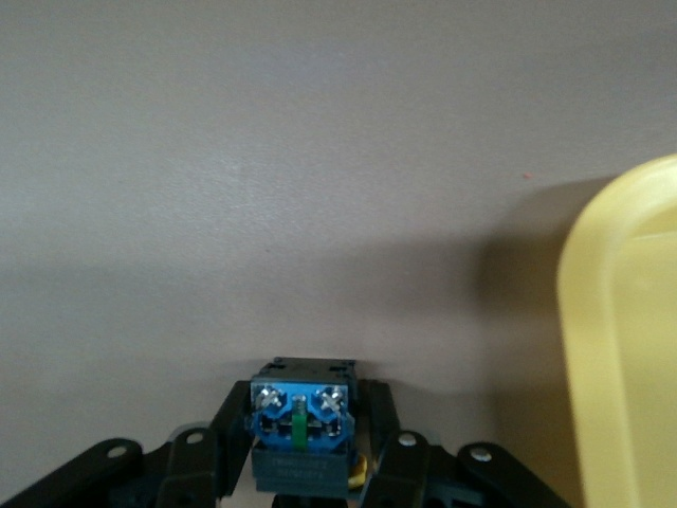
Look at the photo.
Q: Give me the depth of the point at (372, 370). In centimetres, please.
A: 15.8
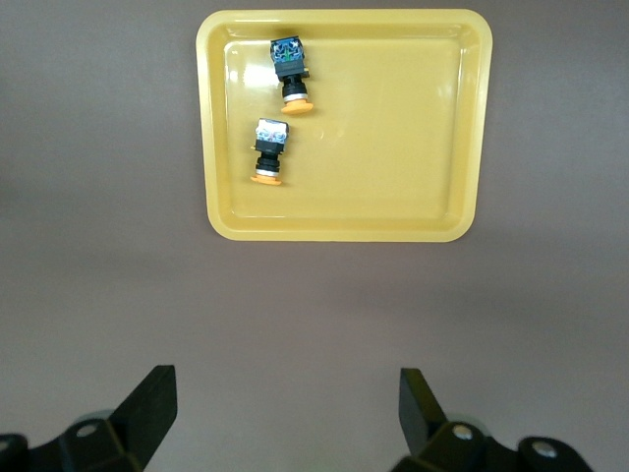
Q: Give me the depth of the point at (598, 282). In centimetres, please.
A: 51.5
